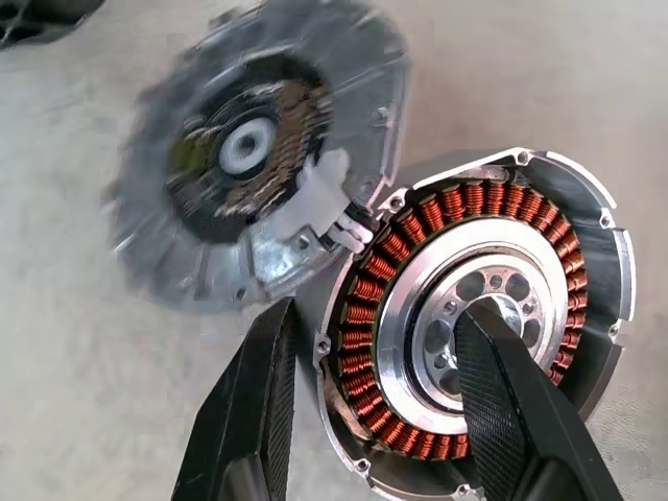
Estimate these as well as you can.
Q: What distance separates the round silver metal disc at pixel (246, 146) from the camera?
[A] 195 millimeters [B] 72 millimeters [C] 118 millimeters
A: C
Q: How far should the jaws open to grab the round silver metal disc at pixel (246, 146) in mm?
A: 20 millimeters.
